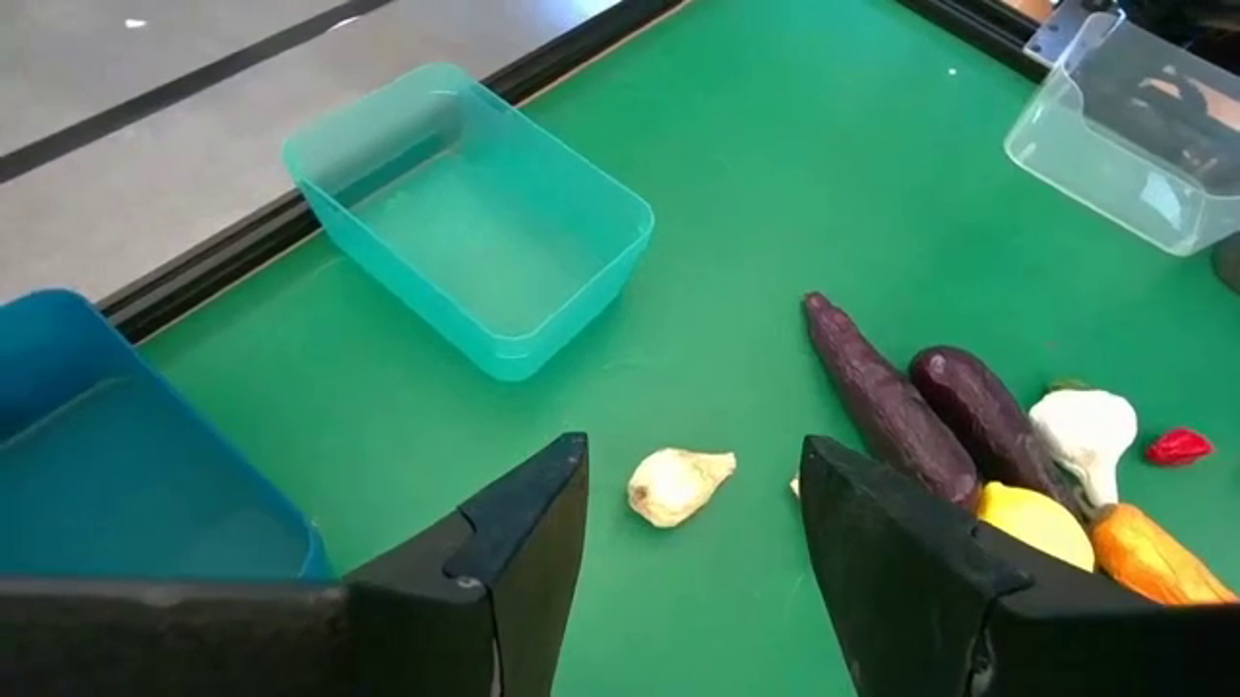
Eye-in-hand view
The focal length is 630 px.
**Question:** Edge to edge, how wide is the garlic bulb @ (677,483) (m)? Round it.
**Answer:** Probably around 0.05 m.

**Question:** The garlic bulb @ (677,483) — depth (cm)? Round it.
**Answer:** It's roughly 31 cm from the lens.

